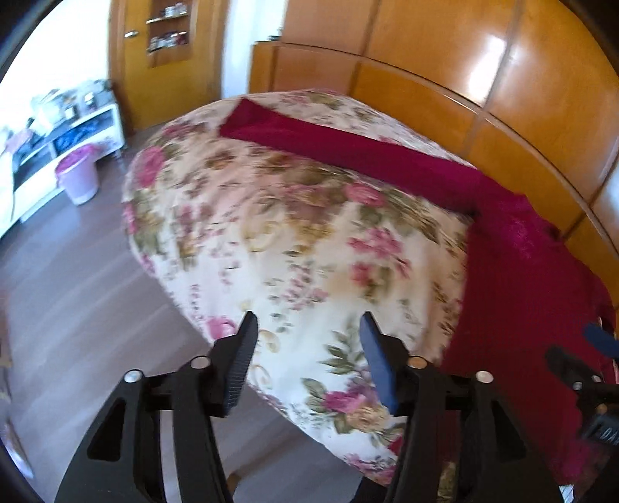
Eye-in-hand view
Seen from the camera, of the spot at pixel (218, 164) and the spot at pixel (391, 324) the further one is the spot at pixel (218, 164).
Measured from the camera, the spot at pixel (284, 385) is 19.0 centimetres away.
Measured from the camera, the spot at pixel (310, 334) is 17.5 centimetres away.
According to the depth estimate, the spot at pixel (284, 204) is 23.0 centimetres from the camera.
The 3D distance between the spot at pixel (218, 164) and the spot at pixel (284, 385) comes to 25.0 centimetres.
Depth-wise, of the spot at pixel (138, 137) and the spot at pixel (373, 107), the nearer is the spot at pixel (373, 107).
